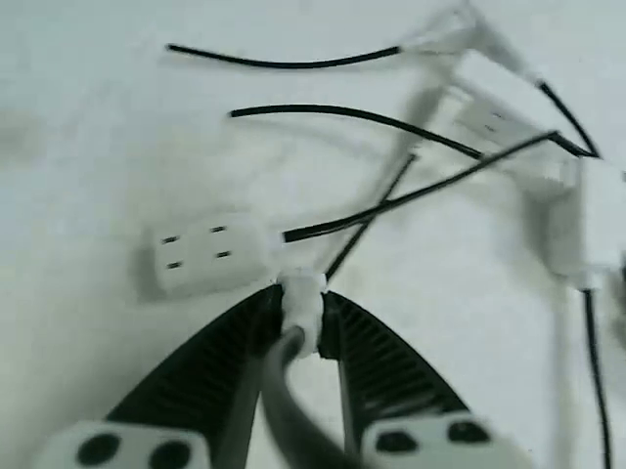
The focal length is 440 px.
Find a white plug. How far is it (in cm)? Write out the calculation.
Position in the image: (300, 291)
Endpoints: (283, 313), (323, 313)
Span in the image = 323 - 283 = 40 px
True span ≈ 1.2 cm
Depth = focal length × true span / span in the image = 440 × 1.2 / 40 = 13.2 cm
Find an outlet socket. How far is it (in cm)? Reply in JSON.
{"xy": [207, 254], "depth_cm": 20.8}
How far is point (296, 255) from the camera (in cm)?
21.0
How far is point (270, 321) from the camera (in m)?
0.122
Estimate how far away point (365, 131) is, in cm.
23.5
